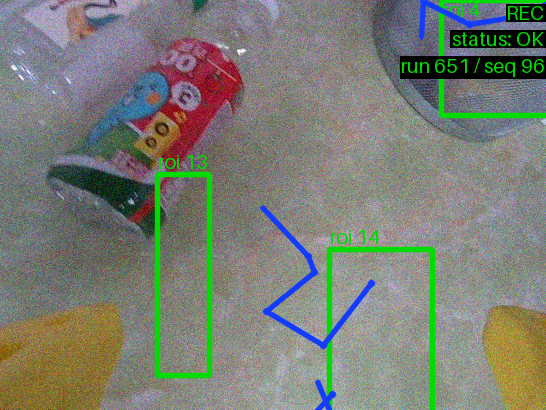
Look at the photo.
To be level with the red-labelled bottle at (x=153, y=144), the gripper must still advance 10.5 cm.
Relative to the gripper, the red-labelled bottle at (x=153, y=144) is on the left.
